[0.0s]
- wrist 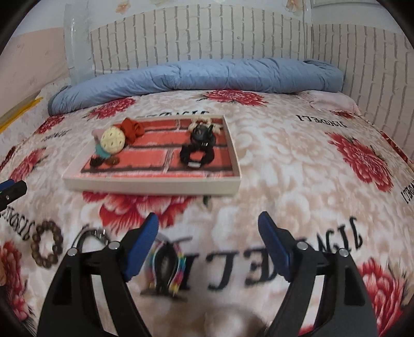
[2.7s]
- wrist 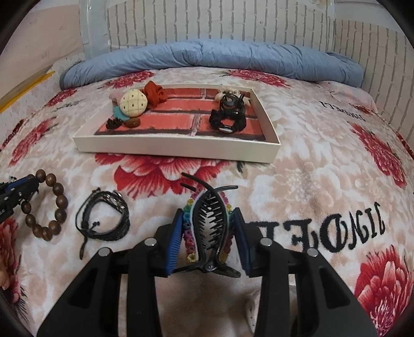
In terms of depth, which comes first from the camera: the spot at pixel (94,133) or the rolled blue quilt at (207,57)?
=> The spot at pixel (94,133).
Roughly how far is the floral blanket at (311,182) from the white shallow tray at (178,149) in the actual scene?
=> About 186 mm.
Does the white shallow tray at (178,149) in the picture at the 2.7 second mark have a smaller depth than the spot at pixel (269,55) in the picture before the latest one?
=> Yes.
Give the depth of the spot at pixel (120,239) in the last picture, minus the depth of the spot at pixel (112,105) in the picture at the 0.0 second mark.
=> -502 mm.
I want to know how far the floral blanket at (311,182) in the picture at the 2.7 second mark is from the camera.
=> About 186 mm.
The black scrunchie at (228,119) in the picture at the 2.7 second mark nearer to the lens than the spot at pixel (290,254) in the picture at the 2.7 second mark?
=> No.
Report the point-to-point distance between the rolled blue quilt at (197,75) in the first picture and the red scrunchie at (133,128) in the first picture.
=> About 530 mm.
